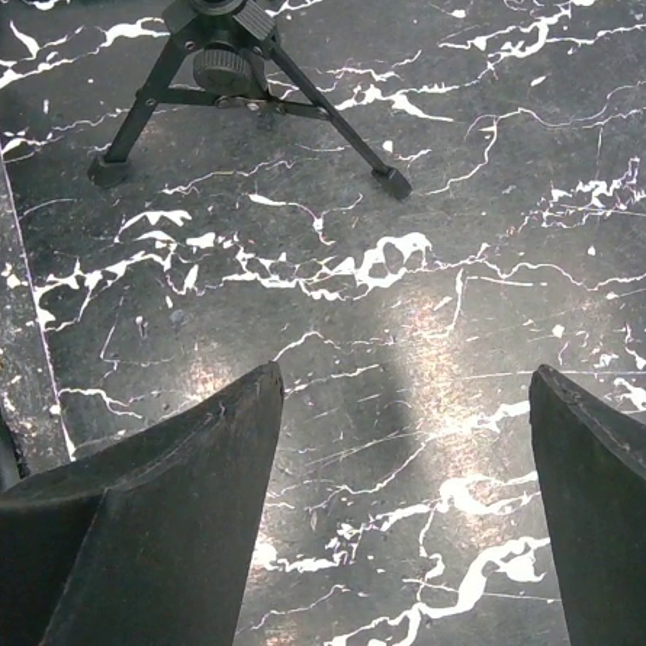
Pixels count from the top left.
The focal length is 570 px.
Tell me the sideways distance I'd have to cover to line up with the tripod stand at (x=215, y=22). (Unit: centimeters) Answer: It comes to 7 centimeters to the left.
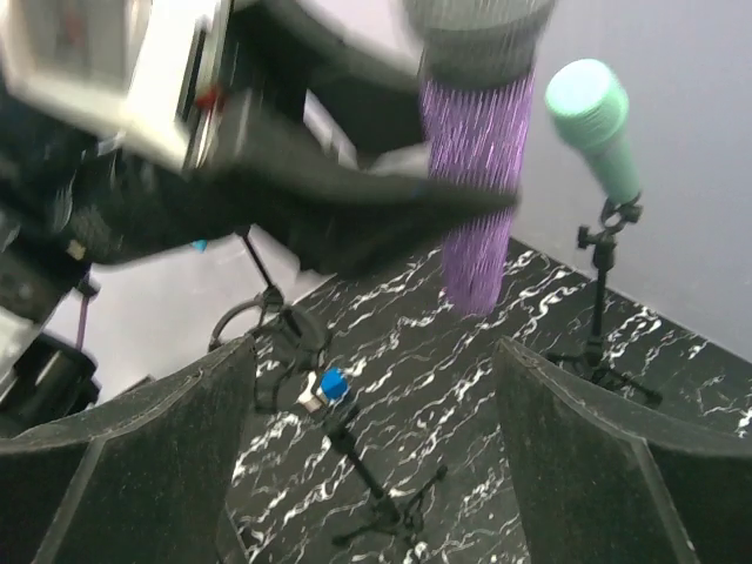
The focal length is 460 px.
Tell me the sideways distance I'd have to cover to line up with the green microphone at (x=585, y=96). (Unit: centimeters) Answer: It comes to 13 centimeters to the right.
